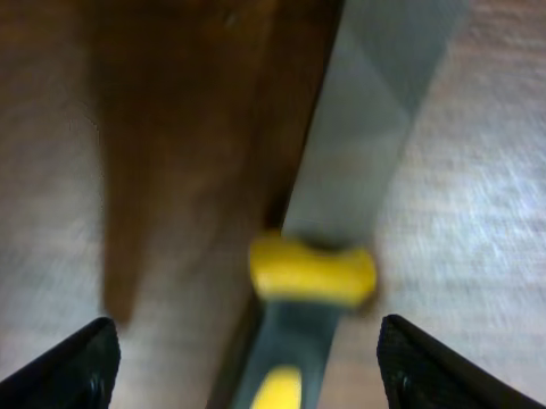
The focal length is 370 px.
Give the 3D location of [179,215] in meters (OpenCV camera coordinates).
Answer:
(-0.022, 0.002, 0.084)

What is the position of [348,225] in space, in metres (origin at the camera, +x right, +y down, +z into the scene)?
(0.015, 0.004, 0.077)

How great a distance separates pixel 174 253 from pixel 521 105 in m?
0.08

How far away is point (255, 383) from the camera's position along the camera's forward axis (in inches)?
3.19

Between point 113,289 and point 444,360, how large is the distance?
0.08 m

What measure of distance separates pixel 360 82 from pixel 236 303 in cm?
6.6

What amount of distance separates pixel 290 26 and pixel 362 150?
26 millimetres

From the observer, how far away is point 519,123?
0.08m

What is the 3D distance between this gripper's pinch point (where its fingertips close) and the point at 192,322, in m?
0.02

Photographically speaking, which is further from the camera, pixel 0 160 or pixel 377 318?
pixel 377 318

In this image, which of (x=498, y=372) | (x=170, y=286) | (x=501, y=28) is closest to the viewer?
(x=501, y=28)

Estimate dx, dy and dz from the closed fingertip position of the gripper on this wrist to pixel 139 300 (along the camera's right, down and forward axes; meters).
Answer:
(-0.030, -0.008, 0.003)

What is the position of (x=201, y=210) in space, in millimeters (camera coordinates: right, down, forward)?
(-16, 1, 84)

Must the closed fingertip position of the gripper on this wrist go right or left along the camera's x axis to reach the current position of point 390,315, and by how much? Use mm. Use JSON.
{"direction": "right", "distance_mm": 37}

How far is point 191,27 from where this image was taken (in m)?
0.06

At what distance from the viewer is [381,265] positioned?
0.10 meters

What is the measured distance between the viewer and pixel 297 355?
3.13 inches

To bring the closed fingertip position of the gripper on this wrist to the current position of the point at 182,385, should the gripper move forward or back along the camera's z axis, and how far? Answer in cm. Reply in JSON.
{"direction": "forward", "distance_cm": 2.8}

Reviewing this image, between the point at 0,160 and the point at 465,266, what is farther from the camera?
the point at 465,266

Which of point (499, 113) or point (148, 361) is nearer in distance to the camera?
point (499, 113)

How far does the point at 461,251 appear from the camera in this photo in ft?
0.31

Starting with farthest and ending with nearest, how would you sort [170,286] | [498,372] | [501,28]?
1. [498,372]
2. [170,286]
3. [501,28]

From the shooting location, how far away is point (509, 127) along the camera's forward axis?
7.7cm

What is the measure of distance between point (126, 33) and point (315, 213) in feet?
0.16

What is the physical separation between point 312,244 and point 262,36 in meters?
0.04

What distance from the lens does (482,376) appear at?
65mm

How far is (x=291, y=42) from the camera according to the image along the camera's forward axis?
2.60 inches
